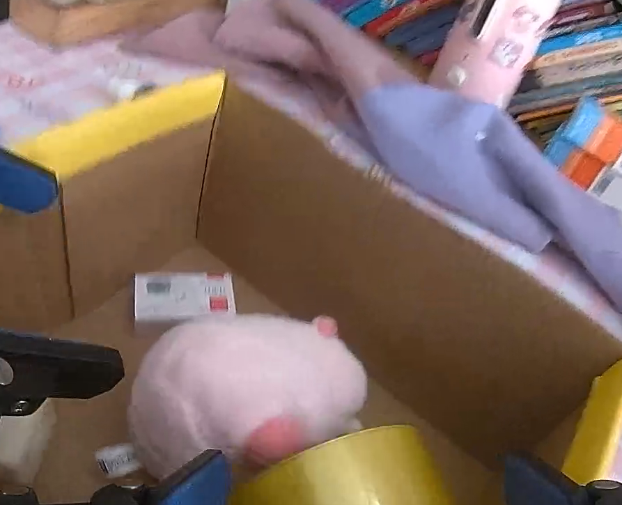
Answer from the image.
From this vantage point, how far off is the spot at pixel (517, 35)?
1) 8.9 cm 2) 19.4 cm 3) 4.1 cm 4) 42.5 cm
4
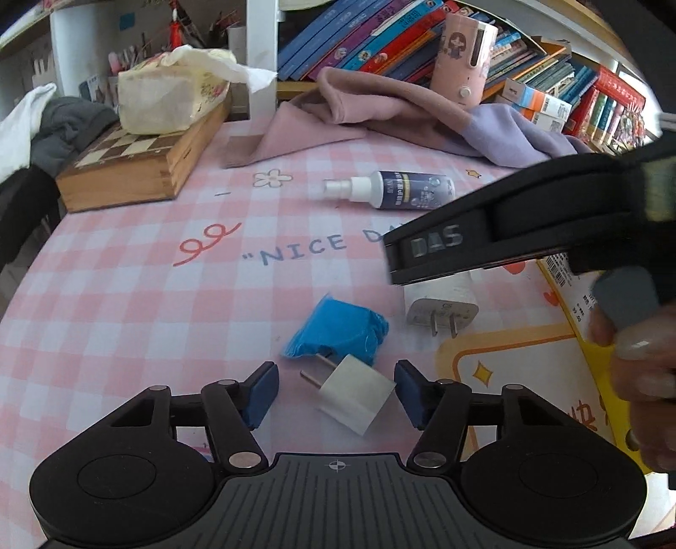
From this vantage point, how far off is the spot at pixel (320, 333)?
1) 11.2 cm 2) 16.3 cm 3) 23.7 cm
2
